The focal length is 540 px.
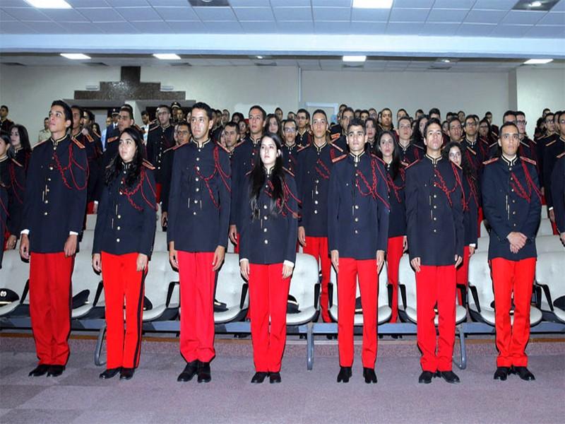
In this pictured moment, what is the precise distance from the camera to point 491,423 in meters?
3.09

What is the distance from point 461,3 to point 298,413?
5.87m

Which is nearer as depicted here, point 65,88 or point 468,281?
point 468,281

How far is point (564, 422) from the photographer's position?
10.2 ft

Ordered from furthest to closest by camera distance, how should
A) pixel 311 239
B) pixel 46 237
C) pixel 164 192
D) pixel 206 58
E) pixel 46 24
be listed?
pixel 206 58, pixel 46 24, pixel 164 192, pixel 311 239, pixel 46 237

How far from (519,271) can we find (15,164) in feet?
14.8

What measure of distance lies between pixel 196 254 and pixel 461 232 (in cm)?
198

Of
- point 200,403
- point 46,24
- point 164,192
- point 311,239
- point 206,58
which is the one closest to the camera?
point 200,403

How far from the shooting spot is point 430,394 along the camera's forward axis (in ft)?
11.8

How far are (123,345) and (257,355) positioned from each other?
3.33ft

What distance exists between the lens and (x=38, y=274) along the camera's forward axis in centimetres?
407

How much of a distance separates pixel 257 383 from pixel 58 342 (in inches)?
61.6

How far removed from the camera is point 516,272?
3994 millimetres

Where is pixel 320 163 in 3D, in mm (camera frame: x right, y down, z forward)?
(372, -467, 5230)

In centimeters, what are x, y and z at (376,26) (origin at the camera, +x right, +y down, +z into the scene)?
(138, -271, 791)

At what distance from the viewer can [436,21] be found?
7.68m

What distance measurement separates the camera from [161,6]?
726 cm

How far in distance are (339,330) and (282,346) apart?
0.44 metres

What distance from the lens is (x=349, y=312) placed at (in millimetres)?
3936

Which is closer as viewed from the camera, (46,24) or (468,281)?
(468,281)

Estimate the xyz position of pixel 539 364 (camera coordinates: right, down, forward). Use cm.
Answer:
(200, 119, 421)

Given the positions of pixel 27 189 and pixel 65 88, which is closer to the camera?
pixel 27 189

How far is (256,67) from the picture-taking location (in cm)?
1388
